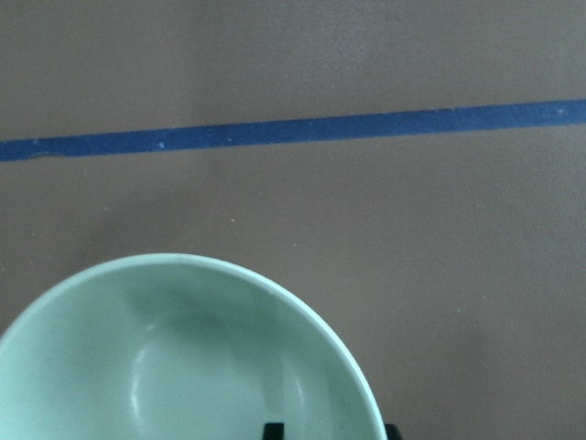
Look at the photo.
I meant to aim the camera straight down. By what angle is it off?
5°
